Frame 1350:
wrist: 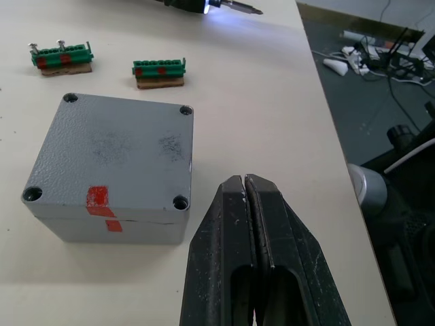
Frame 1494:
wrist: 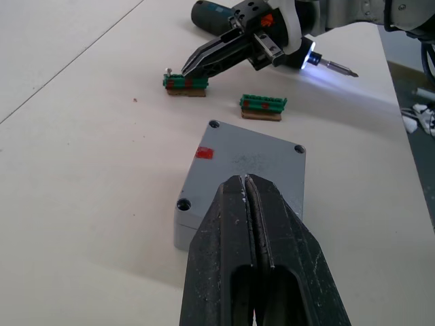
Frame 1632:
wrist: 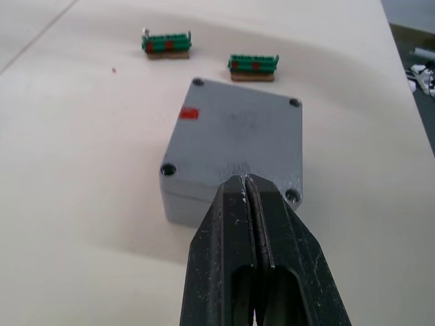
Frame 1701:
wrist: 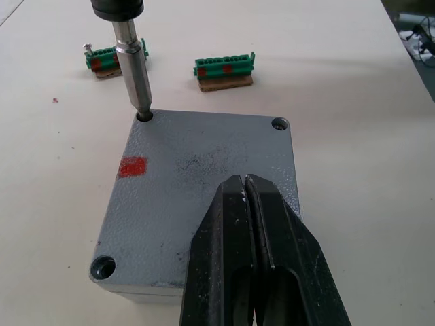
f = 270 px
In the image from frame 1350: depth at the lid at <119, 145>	13 cm
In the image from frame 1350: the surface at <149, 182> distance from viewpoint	12 cm
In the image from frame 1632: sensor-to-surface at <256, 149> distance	13 cm
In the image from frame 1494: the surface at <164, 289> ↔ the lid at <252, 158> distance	9 cm
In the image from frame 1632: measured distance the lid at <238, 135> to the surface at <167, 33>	18 cm
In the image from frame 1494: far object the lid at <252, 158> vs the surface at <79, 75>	the surface at <79, 75>
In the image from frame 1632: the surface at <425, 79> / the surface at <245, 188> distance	158 cm
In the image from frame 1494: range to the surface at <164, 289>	15 cm
